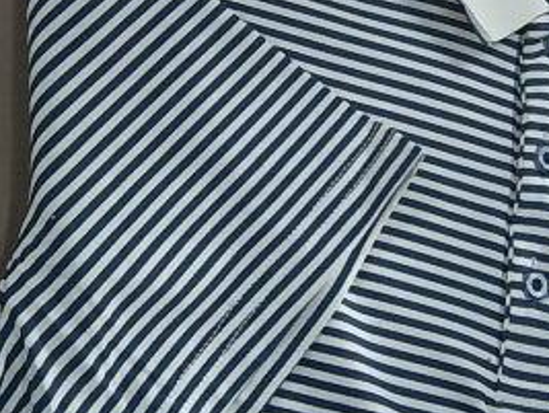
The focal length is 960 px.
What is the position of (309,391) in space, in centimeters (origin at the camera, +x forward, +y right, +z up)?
(33.5, 1.2, -6.4)

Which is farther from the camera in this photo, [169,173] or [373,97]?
[373,97]

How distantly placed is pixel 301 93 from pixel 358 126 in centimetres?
2.5

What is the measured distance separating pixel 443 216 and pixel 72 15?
15.6 centimetres

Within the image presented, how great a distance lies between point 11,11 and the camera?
0.338 meters

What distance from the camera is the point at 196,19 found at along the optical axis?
1.157 feet

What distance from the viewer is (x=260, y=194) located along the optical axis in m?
0.344

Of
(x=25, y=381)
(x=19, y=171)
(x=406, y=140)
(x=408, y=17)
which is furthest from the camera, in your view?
(x=408, y=17)

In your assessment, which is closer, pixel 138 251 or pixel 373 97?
pixel 138 251

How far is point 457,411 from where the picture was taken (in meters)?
0.351

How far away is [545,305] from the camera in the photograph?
366mm

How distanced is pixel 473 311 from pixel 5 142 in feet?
0.594

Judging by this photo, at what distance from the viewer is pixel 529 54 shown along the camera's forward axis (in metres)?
0.387

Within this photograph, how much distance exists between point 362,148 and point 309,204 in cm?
3.1

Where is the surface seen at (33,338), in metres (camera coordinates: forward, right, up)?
(0.311, -0.078, -0.042)

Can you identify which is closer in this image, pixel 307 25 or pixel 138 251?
pixel 138 251

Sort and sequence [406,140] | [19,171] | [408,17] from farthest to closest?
[408,17] > [406,140] > [19,171]

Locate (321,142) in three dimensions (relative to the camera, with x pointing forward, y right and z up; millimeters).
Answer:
(356, 18, 24)

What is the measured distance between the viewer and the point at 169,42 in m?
0.348

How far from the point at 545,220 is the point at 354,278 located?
8.2 centimetres

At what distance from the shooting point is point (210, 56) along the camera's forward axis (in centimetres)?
35.2

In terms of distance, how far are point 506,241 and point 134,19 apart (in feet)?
0.538

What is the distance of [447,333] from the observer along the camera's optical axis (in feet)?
1.165
